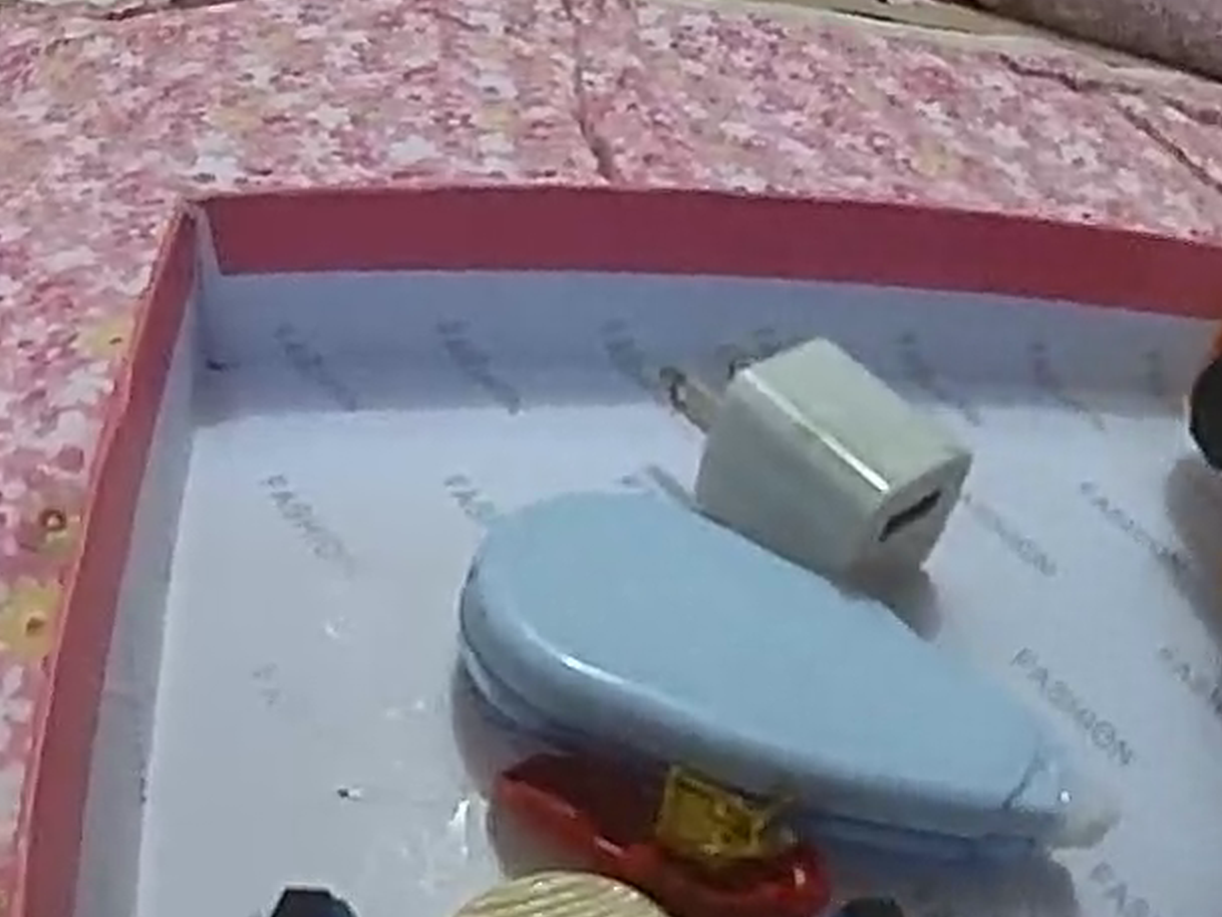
**Question:** Swinging the camera left or right would put the white USB charger closer to the centre of view. Which is it?
[A] left [B] right
**Answer:** [B] right

**Question:** If someone accidentally deleted half the image and the white USB charger vanished, which half went, right or left?
[A] right [B] left
**Answer:** [A] right

**Question:** In a top-to-bottom list of what's in the photo, would the white USB charger be placed after the red clip?
[A] no [B] yes
**Answer:** [A] no

**Question:** If this photo were flipped vertically, which side would the pink-rimmed box at (151, 524) be on, right or left?
[A] left [B] right
**Answer:** [A] left

